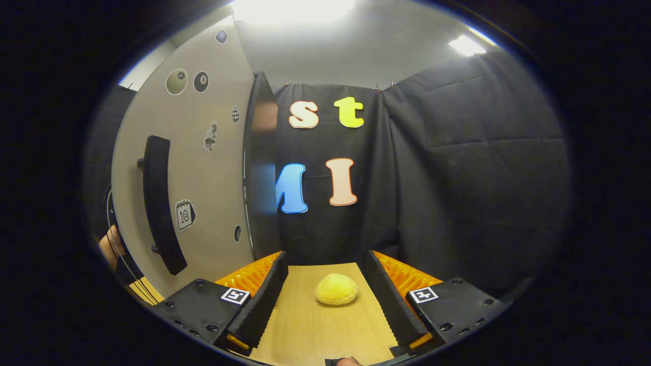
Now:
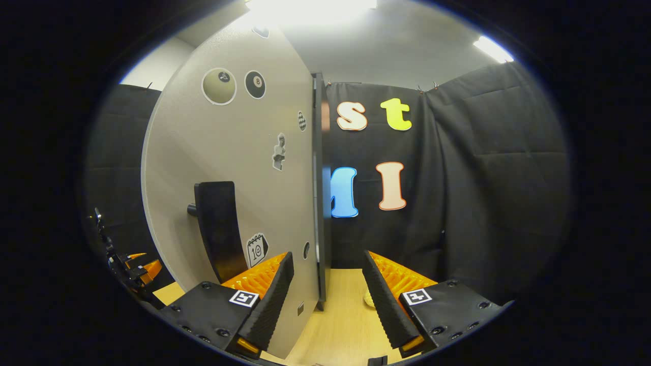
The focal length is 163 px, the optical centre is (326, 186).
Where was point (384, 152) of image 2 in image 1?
[334, 148]
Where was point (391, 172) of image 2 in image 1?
[341, 168]
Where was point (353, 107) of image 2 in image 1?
[306, 106]
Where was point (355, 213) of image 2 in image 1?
[304, 209]
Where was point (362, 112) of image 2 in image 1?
[314, 110]
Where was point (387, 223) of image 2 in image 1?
[338, 219]
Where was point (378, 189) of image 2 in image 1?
[327, 185]
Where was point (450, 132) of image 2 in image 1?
[404, 128]
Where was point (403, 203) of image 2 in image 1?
[353, 199]
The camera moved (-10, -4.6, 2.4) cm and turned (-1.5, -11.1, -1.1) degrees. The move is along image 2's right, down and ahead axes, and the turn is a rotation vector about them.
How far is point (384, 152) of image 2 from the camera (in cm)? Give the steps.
Same point in image 1: (334, 148)
Lens distortion: too large to triangulate
Depth by eye ≈ 82.2 cm
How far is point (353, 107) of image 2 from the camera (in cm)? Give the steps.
Same point in image 1: (306, 106)
Lens distortion: too large to triangulate
Depth by eye ≈ 85.1 cm
